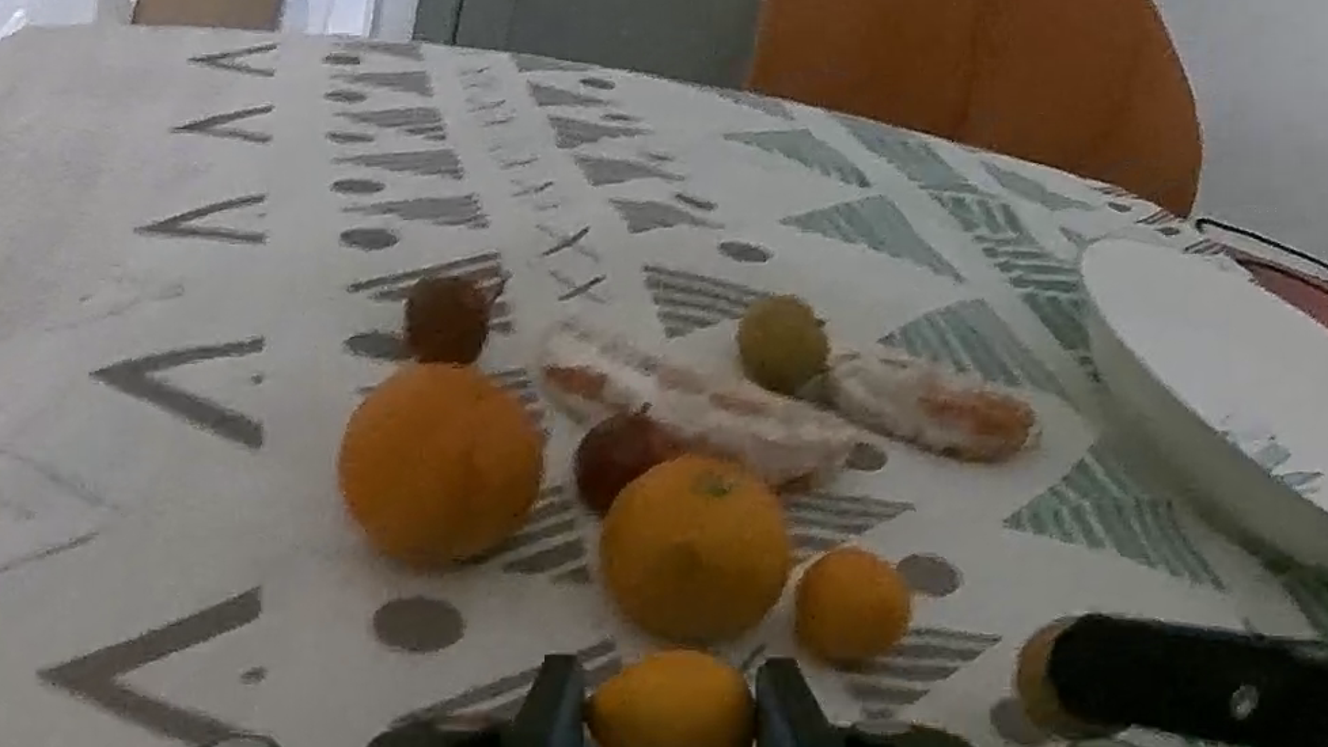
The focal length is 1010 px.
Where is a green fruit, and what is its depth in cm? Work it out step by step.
Position in the image: (780, 336)
Endpoints: (738, 345), (827, 345)
Apparent span = 827 - 738 = 89 px
Actual span: about 2.6 cm
Depth = focal length * actual span / apparent span = 1010 * 2.6 / 89 = 29.5 cm
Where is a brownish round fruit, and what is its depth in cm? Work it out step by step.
Position in the image: (448, 311)
Endpoints: (404, 316), (490, 322)
Apparent span = sqrt((490 - 404)^2 + (322 - 316)^2) = 86 px
Actual span: about 2.2 cm
Depth = focal length * actual span / apparent span = 1010 * 2.2 / 86 = 25.8 cm
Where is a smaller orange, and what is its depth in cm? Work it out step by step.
Position in the image: (847, 611)
Endpoints: (795, 605), (910, 605)
Apparent span = 910 - 795 = 115 px
Actual span: about 2.4 cm
Depth = focal length * actual span / apparent span = 1010 * 2.4 / 115 = 21.1 cm
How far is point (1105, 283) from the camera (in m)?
0.36
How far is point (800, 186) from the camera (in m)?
0.42
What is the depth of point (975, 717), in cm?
20.8
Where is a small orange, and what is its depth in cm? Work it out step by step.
Position in the image: (440, 458)
Endpoints: (363, 528), (517, 400)
Apparent span = sqrt((517 - 363)^2 + (528 - 400)^2) = 200 px
Actual span: about 4.0 cm
Depth = focal length * actual span / apparent span = 1010 * 4.0 / 200 = 20.2 cm
